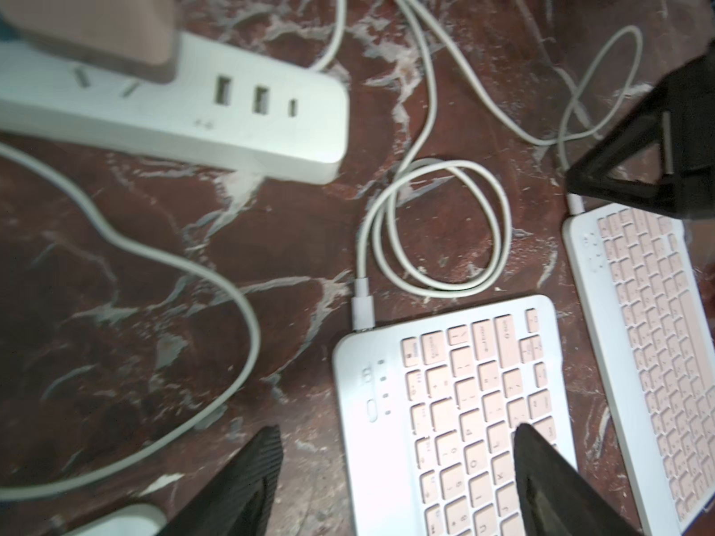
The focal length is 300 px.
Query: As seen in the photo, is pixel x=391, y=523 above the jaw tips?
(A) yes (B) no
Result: B
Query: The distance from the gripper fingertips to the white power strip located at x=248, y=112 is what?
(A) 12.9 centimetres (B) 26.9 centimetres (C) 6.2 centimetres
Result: A
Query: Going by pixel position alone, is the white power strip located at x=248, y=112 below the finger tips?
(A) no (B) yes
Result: A
